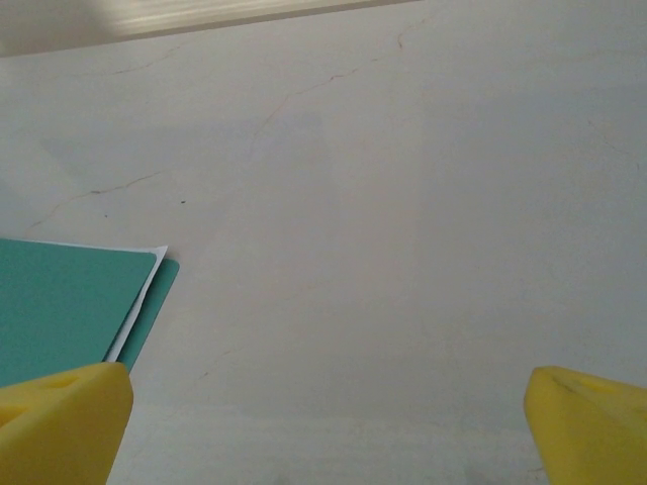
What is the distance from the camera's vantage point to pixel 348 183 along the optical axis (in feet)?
0.756

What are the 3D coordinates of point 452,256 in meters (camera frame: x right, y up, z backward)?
(0.062, -0.006, -0.189)

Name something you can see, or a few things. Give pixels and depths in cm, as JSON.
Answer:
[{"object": "files", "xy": [136, 303], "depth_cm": 19.8}]

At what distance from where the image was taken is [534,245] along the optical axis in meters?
0.185

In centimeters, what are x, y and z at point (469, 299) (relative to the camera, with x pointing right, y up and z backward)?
(6.5, -2.5, -17.4)

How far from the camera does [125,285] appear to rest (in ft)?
0.676

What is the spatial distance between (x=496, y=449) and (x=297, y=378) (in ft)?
0.255

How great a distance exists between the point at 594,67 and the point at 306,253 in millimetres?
234

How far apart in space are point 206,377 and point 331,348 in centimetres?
5.5

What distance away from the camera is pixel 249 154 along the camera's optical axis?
26.2cm

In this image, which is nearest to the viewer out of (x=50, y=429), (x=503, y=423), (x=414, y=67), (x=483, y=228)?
(x=50, y=429)

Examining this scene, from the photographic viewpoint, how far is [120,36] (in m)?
0.426

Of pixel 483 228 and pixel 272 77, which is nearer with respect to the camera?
pixel 483 228

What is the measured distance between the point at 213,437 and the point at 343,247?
103 millimetres

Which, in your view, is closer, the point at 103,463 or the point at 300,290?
the point at 103,463

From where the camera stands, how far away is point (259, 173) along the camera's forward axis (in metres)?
0.249

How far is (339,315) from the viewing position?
0.179 meters

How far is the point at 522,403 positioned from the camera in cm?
14.5
